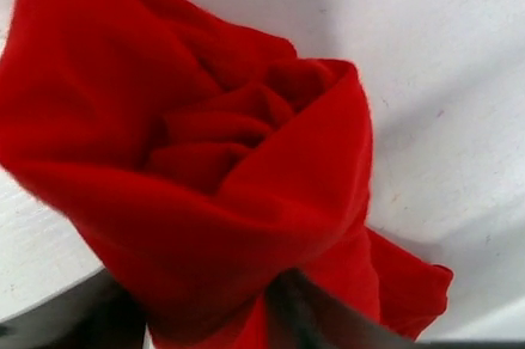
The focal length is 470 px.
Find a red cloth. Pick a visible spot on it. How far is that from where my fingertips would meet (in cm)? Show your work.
Where the fingertips would meet: pixel (209, 250), depth ~ 14.9 cm
Red cloth: pixel (203, 152), depth ~ 10.1 cm
Ahead = object depth - fingertip depth = 10.1 - 14.9 = -4.8 cm
Right of the fingertips ~ 0.1 cm
Down from the fingertips ~ -2.7 cm
Total distance = sqrt(ahead**2 + right**2 + down**2) = sqrt((-4.8)**2 + 0.1**2 + (-2.7)**2) = 5.5 cm
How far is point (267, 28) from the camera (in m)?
0.130
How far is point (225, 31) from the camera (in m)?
0.116
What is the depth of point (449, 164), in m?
0.192
